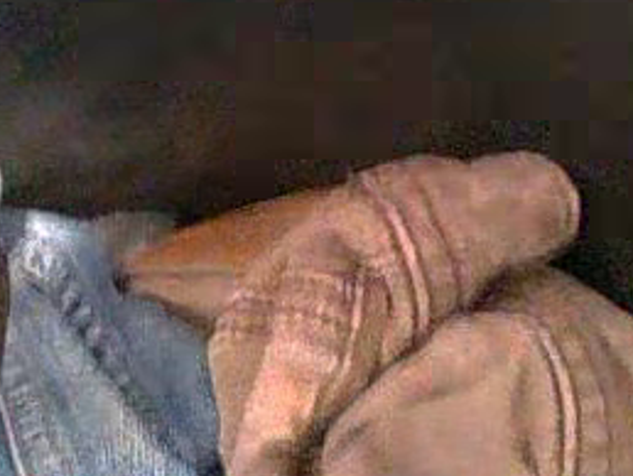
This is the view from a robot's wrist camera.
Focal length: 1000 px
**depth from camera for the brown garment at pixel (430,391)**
0.167 meters

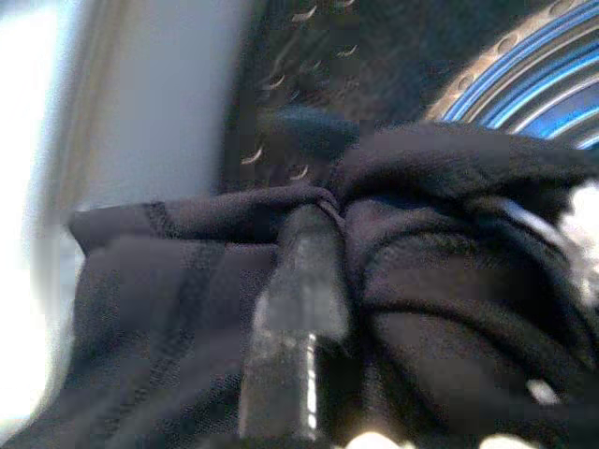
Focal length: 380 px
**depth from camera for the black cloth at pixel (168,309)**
0.092 meters

